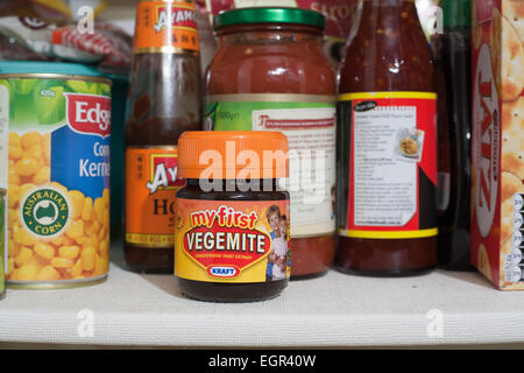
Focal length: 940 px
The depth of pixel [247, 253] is 0.46 m.
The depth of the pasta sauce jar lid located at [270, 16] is 0.51 m.
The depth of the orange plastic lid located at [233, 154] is 0.46 m.
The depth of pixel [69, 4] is 0.66 m.
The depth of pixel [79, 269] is 0.50 m.
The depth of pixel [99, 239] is 0.51 m.
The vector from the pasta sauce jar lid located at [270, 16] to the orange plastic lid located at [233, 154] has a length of 0.10 m.
